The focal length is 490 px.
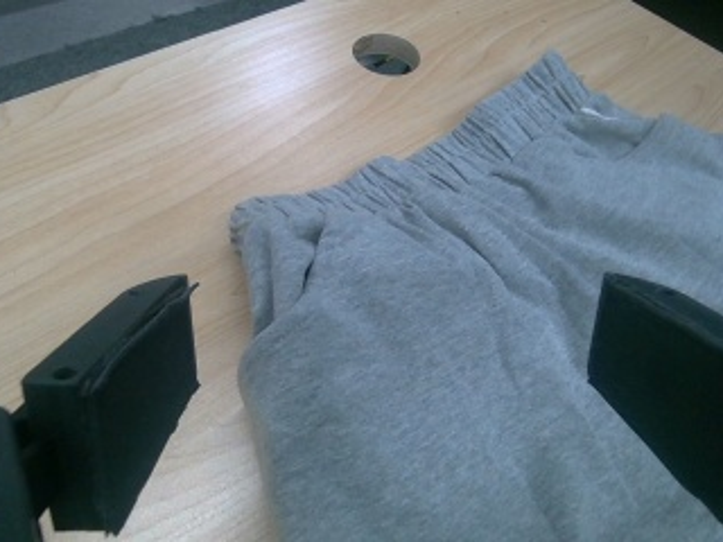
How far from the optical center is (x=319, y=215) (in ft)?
0.750

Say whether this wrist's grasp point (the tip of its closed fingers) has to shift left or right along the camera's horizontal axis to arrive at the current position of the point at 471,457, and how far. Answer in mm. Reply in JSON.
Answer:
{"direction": "right", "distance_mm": 37}

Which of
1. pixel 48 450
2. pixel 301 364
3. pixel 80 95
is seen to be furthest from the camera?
pixel 80 95

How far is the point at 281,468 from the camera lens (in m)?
0.167

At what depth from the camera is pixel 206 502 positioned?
18.7 cm

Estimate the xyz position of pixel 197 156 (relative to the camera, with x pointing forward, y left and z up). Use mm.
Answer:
(278, 95, 66)

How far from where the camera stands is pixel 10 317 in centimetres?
21.3

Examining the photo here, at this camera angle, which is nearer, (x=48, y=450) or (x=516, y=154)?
(x=48, y=450)

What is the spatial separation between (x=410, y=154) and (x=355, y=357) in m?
0.159

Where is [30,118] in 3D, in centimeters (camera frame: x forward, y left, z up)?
(27.6, 19.4, 8.9)

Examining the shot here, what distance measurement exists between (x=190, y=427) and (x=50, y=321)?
0.083m

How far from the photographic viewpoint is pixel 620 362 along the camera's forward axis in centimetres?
9.2

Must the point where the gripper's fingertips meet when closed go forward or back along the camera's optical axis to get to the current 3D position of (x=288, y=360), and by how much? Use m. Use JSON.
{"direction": "forward", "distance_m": 0.068}

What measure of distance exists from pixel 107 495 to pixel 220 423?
14.3cm

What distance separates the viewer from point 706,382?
2.90 inches

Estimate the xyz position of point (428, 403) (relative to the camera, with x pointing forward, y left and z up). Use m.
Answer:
(0.192, -0.026, -0.051)

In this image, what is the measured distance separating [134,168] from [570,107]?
272 mm

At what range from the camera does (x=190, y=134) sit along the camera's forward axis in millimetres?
287

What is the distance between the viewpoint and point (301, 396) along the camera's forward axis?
17.7 cm

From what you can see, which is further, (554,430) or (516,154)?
(516,154)

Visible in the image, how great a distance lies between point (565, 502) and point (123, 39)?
1413 mm

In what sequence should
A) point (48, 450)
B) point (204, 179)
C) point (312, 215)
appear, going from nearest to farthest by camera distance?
point (48, 450) < point (312, 215) < point (204, 179)

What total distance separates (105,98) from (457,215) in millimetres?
226

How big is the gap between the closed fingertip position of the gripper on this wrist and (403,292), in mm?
96

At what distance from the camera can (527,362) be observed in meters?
0.210

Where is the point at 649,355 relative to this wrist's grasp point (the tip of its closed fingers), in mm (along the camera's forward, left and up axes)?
(-29, -44, -7)

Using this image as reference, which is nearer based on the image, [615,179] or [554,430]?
[554,430]
